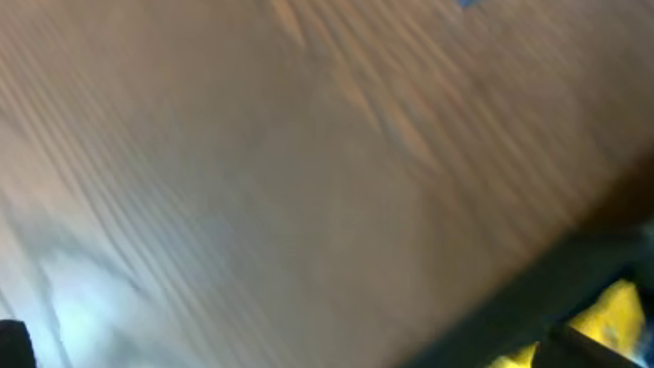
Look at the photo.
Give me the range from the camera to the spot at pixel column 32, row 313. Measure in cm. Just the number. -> 33.6
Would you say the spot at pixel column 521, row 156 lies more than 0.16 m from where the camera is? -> yes
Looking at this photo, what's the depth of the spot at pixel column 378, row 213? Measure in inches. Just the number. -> 13.8
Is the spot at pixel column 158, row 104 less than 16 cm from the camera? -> no
